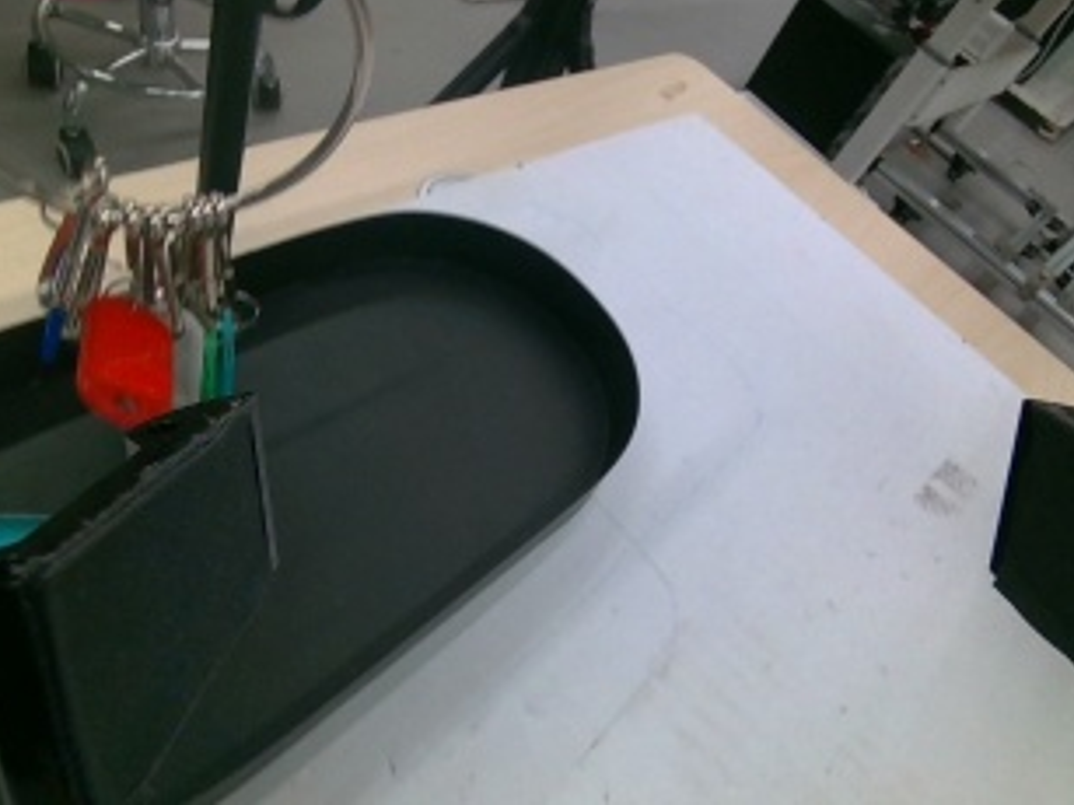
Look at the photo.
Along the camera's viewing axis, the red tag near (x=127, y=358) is 18 cm out.
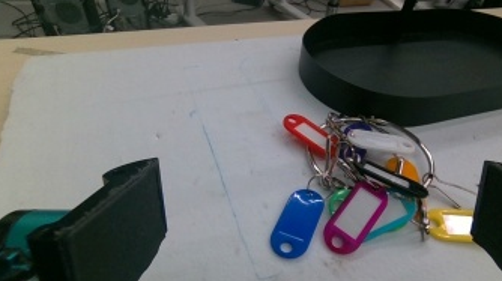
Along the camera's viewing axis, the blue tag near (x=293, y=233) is 18 cm out.
